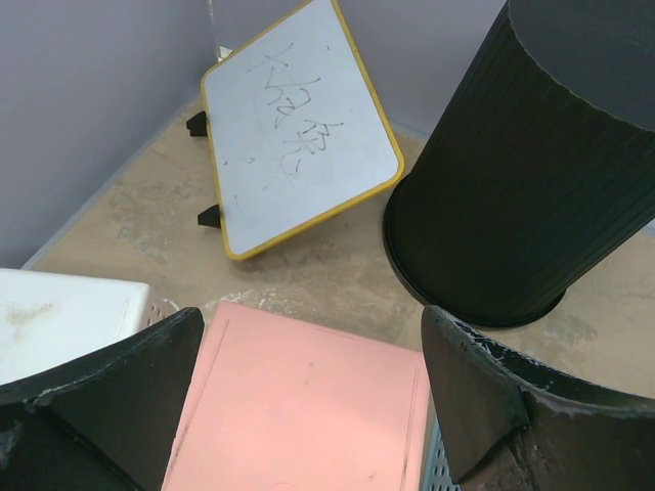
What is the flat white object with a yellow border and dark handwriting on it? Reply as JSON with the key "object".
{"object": "whiteboard"}

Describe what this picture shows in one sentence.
A view past two dark gripper fingers shows a pink plastic surface, a white plastic item, a small whiteboard with handwriting on it and a tall black cylinder on a tan surface by a grey wall.

The large container @ (532, 174) from the surface at (127, 69), distance?
18.7 in

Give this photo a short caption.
Small whiteboard, black cylinder and plastic containers

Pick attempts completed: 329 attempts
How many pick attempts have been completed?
329 pick attempts have been completed.

